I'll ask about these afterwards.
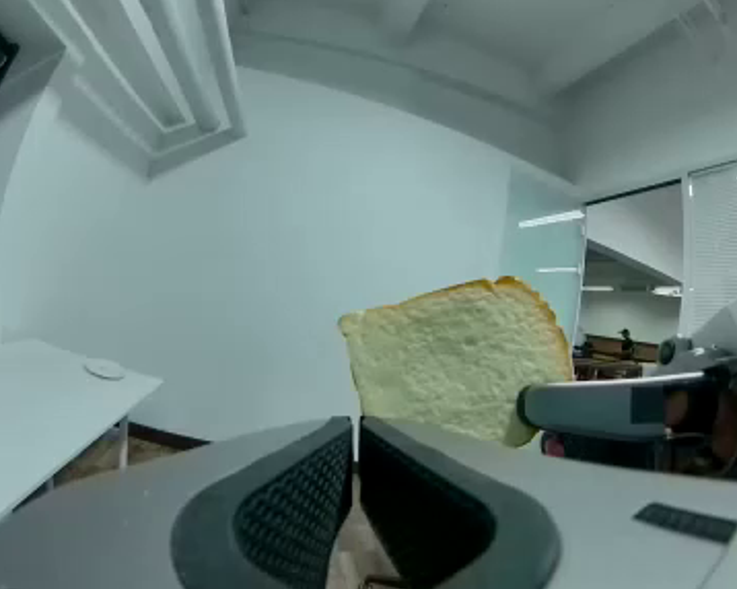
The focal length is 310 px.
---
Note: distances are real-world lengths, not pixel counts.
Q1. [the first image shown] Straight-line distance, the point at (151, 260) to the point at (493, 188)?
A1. Approx. 2.27 metres.

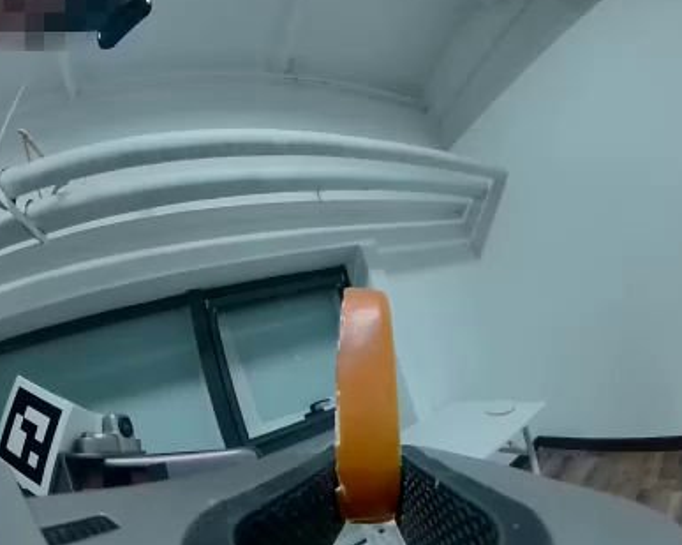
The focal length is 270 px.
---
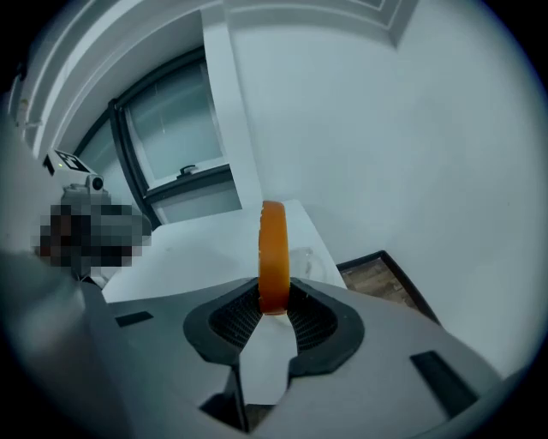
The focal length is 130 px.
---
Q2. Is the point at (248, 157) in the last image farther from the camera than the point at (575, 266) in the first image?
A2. No.

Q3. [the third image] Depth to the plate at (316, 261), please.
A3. Approx. 0.27 metres.

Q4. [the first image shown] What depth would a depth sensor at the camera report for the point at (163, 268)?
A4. Approx. 1.55 metres.

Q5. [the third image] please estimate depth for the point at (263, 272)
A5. Approx. 0.09 metres.

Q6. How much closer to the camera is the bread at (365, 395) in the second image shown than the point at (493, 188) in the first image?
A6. 1.96 metres.

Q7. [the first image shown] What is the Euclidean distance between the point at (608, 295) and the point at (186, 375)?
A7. Approx. 4.32 metres.

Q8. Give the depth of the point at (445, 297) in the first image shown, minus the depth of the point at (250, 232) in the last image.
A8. -0.24 metres.

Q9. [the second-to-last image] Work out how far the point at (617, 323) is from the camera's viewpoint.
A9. Approx. 0.99 metres.

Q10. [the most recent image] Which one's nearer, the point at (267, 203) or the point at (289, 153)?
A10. The point at (267, 203).

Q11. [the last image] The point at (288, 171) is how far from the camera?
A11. Approx. 0.57 metres.

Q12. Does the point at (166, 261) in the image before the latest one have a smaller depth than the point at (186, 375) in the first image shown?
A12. Yes.

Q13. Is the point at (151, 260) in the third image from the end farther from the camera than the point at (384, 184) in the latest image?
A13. Yes.

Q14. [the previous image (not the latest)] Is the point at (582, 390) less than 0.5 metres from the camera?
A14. No.

